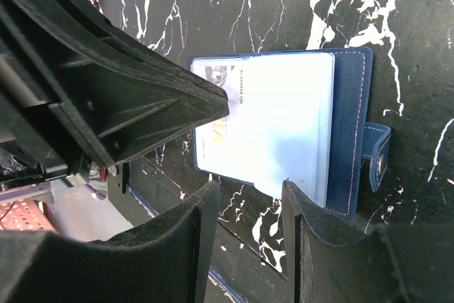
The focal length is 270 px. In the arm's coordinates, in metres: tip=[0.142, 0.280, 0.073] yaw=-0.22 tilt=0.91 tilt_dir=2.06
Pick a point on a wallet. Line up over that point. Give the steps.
Wallet: pixel (295, 135)
Where the gripper would land: (292, 169)
Gap right in the image ≈ 0.002 m
Gap up in the image ≈ 0.023 m
Image right, in the arm's axes = (cos(yaw), sin(yaw)) = (cos(-0.22), sin(-0.22)) = (0.976, -0.218)
Image up, in the arm's axes = (-sin(yaw), cos(yaw)) = (0.218, 0.976)
Move = gap right × image right + gap up × image up = 0.002 × (0.976, -0.218) + 0.023 × (0.218, 0.976) = (0.007, 0.022) m
Goal = tip + move = (0.142, 0.280) + (0.007, 0.022) = (0.149, 0.302) m
Distance to move = √(0.007² + 0.022²) = 0.023 m
Already lined up (within 0.02 m)? 0.023 ≥ 0.02, so no
